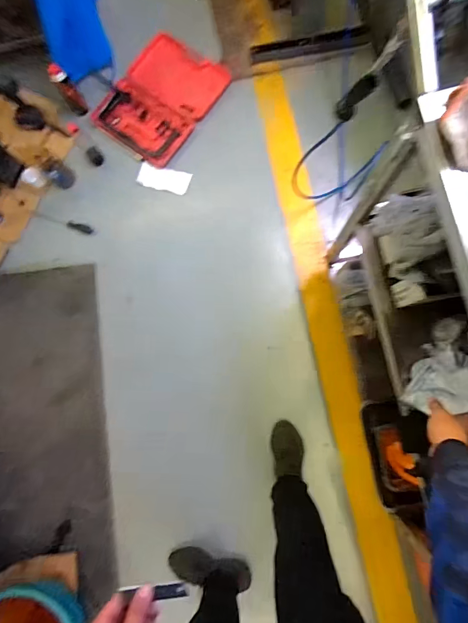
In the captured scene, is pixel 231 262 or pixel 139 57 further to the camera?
pixel 139 57

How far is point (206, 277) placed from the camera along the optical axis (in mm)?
1455

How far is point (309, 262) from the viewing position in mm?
1429

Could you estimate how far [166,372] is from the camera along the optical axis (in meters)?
1.400

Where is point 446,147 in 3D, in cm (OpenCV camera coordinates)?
(29.5, -22.8, 49.5)

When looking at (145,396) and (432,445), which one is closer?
(432,445)

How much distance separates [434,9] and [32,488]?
1791 mm

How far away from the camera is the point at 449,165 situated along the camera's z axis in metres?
0.499

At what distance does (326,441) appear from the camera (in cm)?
132.4

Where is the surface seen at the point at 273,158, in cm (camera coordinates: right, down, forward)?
(16.7, -64.9, 152.5)

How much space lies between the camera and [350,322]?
1.200m

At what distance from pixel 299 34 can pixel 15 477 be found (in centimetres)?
213.7

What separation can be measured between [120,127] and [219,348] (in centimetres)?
109.1

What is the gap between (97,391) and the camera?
1424mm

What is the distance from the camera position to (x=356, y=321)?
1151 mm

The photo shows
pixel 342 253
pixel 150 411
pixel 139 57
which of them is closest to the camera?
pixel 342 253

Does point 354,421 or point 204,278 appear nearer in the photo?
point 354,421

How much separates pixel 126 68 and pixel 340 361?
1.670 metres

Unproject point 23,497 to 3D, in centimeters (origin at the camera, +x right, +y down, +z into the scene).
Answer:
(-81.6, 72.3, 138.6)

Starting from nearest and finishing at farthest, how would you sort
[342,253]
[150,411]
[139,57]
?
[342,253]
[150,411]
[139,57]

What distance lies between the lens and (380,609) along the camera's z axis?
3.899 feet

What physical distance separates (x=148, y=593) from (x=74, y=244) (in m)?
1.404

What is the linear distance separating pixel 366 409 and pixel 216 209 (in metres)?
0.998
